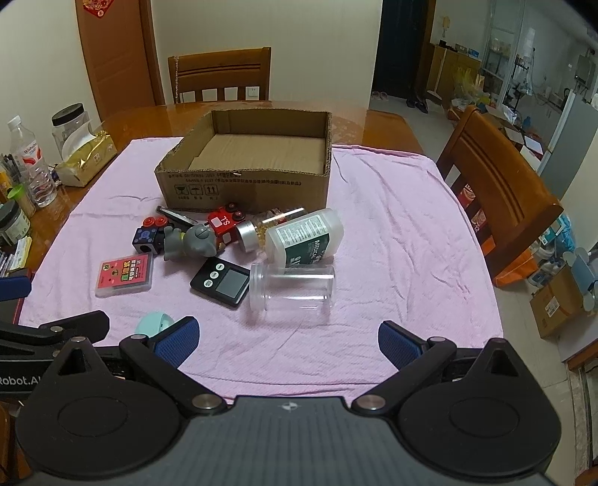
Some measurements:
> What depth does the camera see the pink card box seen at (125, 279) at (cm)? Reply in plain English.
The distance from the camera to the pink card box seen at (125, 279) is 31.8 centimetres.
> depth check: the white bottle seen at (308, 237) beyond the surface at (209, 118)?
no
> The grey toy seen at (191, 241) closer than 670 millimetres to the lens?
yes
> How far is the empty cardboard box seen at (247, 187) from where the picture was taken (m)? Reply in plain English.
The z-distance from the camera to the empty cardboard box seen at (247, 187) is 0.367 metres.
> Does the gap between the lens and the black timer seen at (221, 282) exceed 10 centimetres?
yes
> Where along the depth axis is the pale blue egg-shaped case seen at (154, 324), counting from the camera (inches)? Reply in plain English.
The pale blue egg-shaped case seen at (154, 324) lies at roughly 10.6 inches from the camera.
